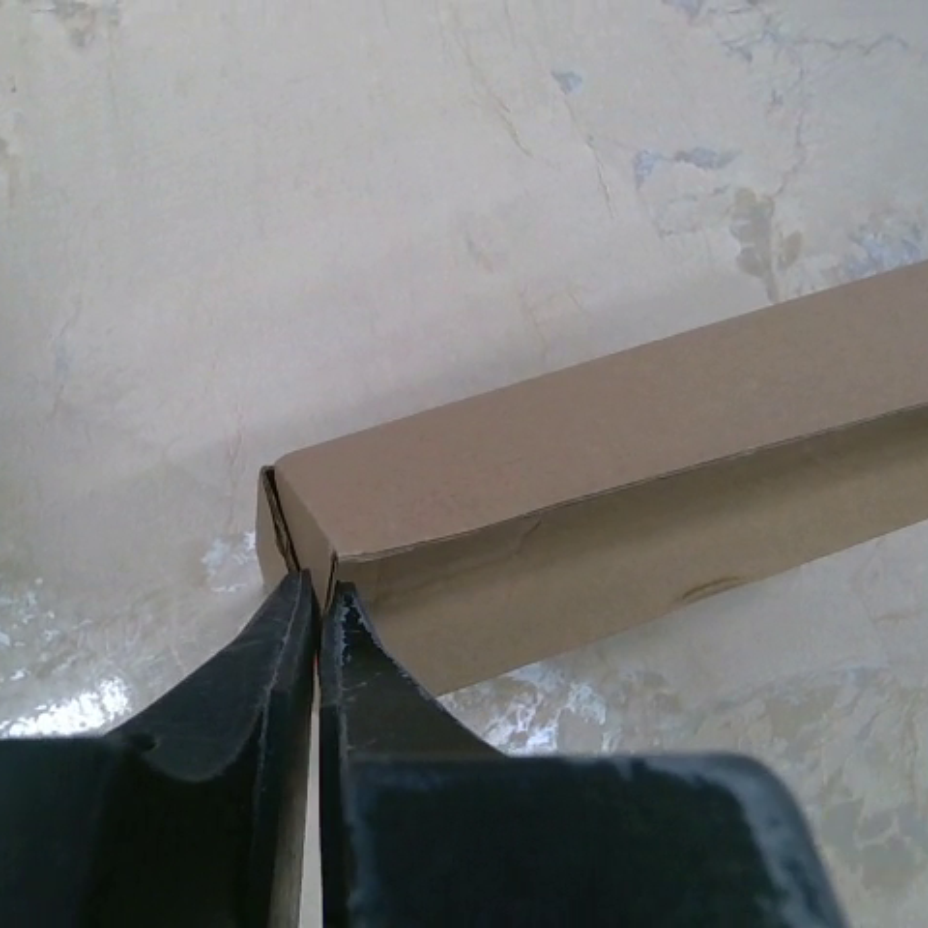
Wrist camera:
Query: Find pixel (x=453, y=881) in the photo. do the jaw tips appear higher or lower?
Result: higher
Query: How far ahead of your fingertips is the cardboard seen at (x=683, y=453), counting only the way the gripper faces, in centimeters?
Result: ~3.1 centimeters
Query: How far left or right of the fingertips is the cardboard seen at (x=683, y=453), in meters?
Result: right: 0.079 meters
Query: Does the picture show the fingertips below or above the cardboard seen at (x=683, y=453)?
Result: below
